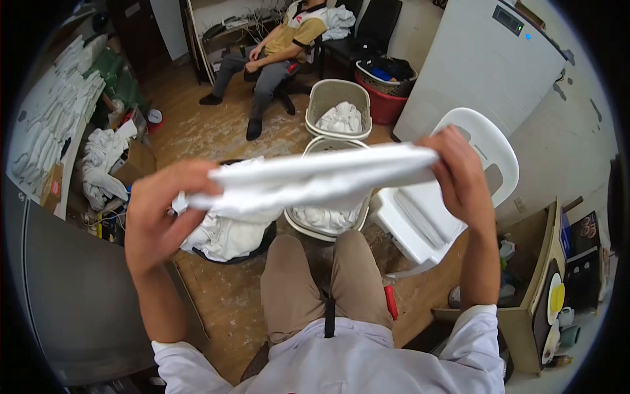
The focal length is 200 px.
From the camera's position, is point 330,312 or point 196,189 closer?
point 196,189

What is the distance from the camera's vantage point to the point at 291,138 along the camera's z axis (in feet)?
4.421

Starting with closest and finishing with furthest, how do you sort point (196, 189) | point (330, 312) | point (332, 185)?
point (196, 189) < point (332, 185) < point (330, 312)

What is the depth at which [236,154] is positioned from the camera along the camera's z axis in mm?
1287

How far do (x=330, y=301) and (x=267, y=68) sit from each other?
1.206 meters

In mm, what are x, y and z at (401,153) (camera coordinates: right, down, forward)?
(79, -40, 170)

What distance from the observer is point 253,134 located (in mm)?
1327

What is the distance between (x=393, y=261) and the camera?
3.369 ft

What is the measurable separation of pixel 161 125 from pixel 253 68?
1.149m

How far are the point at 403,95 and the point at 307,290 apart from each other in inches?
54.33

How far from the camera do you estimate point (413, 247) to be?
0.690 meters

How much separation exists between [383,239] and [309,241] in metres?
0.419

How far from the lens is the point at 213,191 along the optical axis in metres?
0.145

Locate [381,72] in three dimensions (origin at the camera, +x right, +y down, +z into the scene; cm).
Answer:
(42.3, -80.3, 106.7)

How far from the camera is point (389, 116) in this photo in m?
1.359

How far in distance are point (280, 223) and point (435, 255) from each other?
0.784 meters

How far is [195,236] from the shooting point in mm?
660

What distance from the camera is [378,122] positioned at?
4.810 ft

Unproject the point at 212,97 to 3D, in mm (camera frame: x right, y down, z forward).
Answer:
(-931, -915, 1518)

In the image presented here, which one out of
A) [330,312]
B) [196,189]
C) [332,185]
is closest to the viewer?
[196,189]

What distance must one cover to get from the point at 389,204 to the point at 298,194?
25.66 inches
